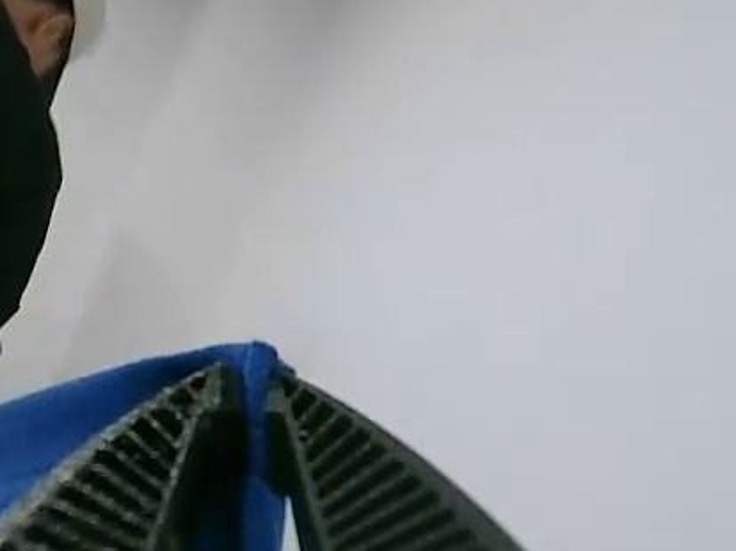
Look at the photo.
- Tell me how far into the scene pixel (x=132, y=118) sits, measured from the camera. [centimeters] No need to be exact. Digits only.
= 154
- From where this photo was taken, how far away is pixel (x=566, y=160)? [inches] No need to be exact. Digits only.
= 26
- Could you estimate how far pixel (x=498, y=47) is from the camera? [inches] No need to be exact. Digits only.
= 32
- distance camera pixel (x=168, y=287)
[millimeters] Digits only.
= 1347
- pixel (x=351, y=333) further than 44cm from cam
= yes
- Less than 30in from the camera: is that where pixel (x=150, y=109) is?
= no
